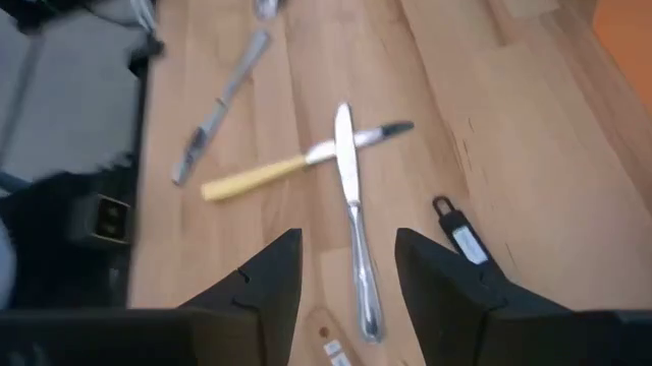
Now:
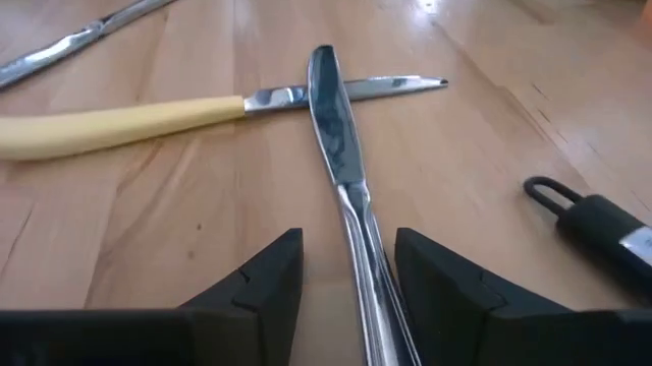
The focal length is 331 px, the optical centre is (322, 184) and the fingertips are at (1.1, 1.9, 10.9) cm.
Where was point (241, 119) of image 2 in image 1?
[305, 168]
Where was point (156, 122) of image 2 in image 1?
[268, 178]
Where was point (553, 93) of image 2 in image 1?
[479, 126]
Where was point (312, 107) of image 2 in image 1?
[337, 158]
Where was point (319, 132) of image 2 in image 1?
[341, 174]
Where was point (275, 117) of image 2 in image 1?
[322, 164]
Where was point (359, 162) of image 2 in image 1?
[357, 194]
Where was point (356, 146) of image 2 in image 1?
[358, 184]
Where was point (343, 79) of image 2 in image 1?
[353, 134]
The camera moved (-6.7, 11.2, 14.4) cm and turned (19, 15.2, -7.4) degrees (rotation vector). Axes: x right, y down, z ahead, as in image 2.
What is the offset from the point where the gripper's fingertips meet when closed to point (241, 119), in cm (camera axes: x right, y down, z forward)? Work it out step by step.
In image 1: (305, 168)
Lens distortion: small
Without the rotation = (305, 168) rotated by (-19, -15.2, 7.4) degrees = (205, 274)
Parallax in y = 274 - 119 = 155 px
Pixels from centre = 274 - 184 = 90 px
Depth = (focal length × move down - pixels from centre × move ahead) / parallax = (331 × 11.2 - 90 × 14.4) / 155 = (3707.2 - 1296) / 155 = 2411.2 / 155 = 15.6 cm
Right of the camera = (x - centre x) × depth / focal length = (241 - 322) × 15.6 / 331 = -3.8 cm
Down from the camera = (y - centre y) × depth / focal length = (119 - 184) × 15.6 / 331 = -3.1 cm
Offset = (right, down, depth) - fingertips = (-3.8, -3.1, 15.6) - (1.1, 1.9, 10.9) = (-4.9, -5.0, 4.7) cm
Between the fingers? no
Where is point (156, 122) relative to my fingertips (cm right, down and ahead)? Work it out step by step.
In image 1: (268, 178)
Lens distortion: small
Without the rotation = (268, 178) rotated by (-19, -15.2, 7.4) degrees = (159, 282)
Parallax in y = 282 - 122 = 160 px
Pixels from centre = 282 - 184 = 98 px
Depth = (focal length × move down - pixels from centre × move ahead) / parallax = (331 × 11.2 - 98 × 14.4) / 160 = (3707.2 - 1411.2) / 160 = 2296 / 160 = 14.3 cm
Right of the camera = (x - centre x) × depth / focal length = (156 - 322) × 14.3 / 331 = -7.2 cm
Down from the camera = (y - centre y) × depth / focal length = (122 - 184) × 14.3 / 331 = -2.7 cm
Offset = (right, down, depth) - fingertips = (-7.2, -2.7, 14.3) - (1.1, 1.9, 10.9) = (-8.3, -4.6, 3.4) cm
Between the fingers? no
